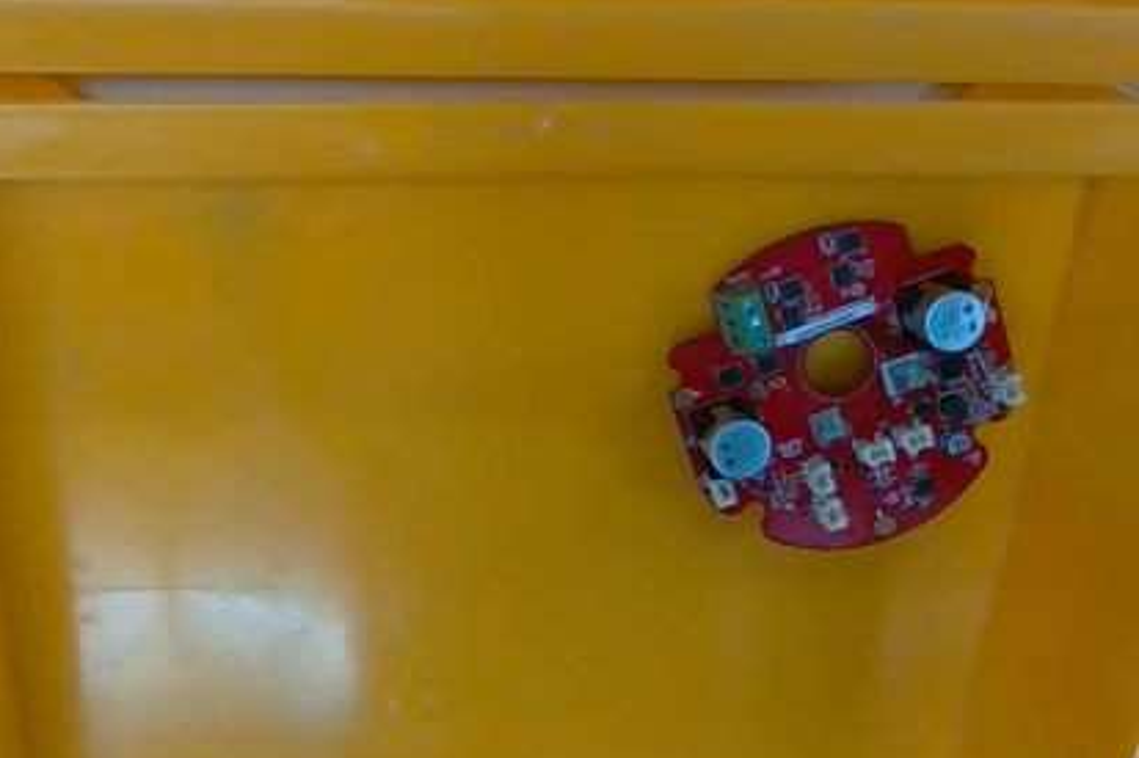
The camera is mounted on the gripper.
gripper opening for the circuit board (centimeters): 9.1
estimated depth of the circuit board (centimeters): 29.9
